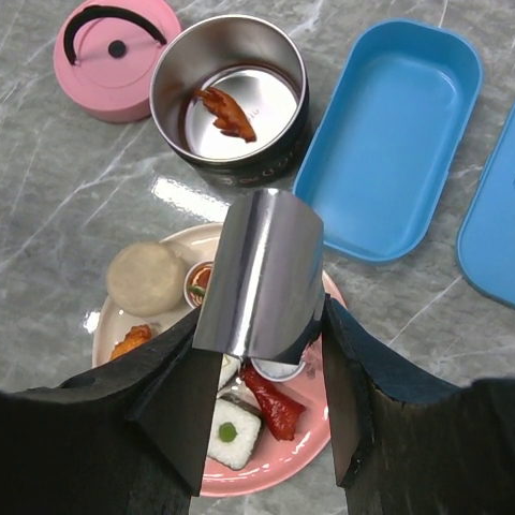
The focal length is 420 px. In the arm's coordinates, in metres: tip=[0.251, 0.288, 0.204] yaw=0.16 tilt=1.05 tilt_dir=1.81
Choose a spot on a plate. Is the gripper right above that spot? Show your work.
Plate: at (275, 461)
Going straight down, the gripper lands at: (271, 307)
Error right in the picture: about -0.029 m
Error up in the picture: about -0.107 m
Picture right, in the arm's axes = (cos(yaw), sin(yaw)) = (cos(0.16), sin(0.16)) = (0.987, 0.159)
Picture up, in the arm's axes = (-sin(yaw), cos(yaw)) = (-0.159, 0.987)
Move = error right * picture right + error up * picture up = -0.029 * (0.987, 0.159) + (-0.107) * (-0.159, 0.987) = (-0.012, -0.110) m
Target = tip + move = (0.251, 0.288) + (-0.012, -0.110) = (0.239, 0.178) m
Distance to move = sqrt((-0.012)^2 + (-0.110)^2) = 0.111 m
Lined up (within 0.02 m)? 0.111 >= 0.02, so no
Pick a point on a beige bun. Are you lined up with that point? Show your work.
Beige bun: at (146, 274)
Going straight down, the gripper lands at: (271, 307)
Error right in the picture: about -0.121 m
Error up in the picture: about 0.032 m
Picture right, in the arm's axes = (cos(yaw), sin(yaw)) = (cos(0.16), sin(0.16)) = (0.987, 0.159)
Picture up, in the arm's axes = (-sin(yaw), cos(yaw)) = (-0.159, 0.987)
Move = error right * picture right + error up * picture up = -0.121 * (0.987, 0.159) + 0.032 * (-0.159, 0.987) = (-0.125, 0.012) m
Target = tip + move = (0.251, 0.288) + (-0.125, 0.012) = (0.126, 0.300) m
Distance to move = sqrt((-0.125)^2 + 0.012^2) = 0.126 m
Lined up (within 0.02 m)? 0.126 >= 0.02, so no
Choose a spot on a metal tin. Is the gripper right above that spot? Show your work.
Metal tin: at (239, 54)
Going straight down, the gripper lands at: (271, 307)
Error right in the picture: about -0.059 m
Error up in the picture: about 0.218 m
Picture right, in the arm's axes = (cos(yaw), sin(yaw)) = (cos(0.16), sin(0.16)) = (0.987, 0.159)
Picture up, in the arm's axes = (-sin(yaw), cos(yaw)) = (-0.159, 0.987)
Move = error right * picture right + error up * picture up = -0.059 * (0.987, 0.159) + 0.218 * (-0.159, 0.987) = (-0.093, 0.206) m
Target = tip + move = (0.251, 0.288) + (-0.093, 0.206) = (0.158, 0.494) m
Distance to move = sqrt((-0.093)^2 + 0.206^2) = 0.226 m
Lined up (within 0.02 m)? 0.226 >= 0.02, so no
